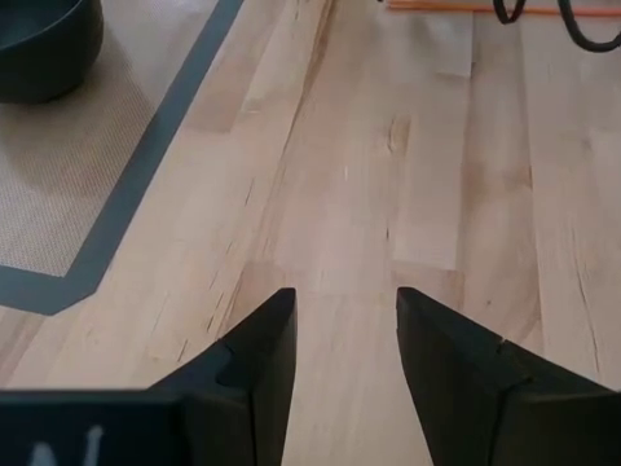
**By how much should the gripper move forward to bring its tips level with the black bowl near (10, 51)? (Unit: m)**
about 0.205 m

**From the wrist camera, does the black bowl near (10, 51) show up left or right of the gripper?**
left

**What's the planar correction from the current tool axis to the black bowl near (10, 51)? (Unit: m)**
left: 0.211 m and up: 0.078 m

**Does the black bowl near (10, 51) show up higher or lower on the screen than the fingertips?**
higher

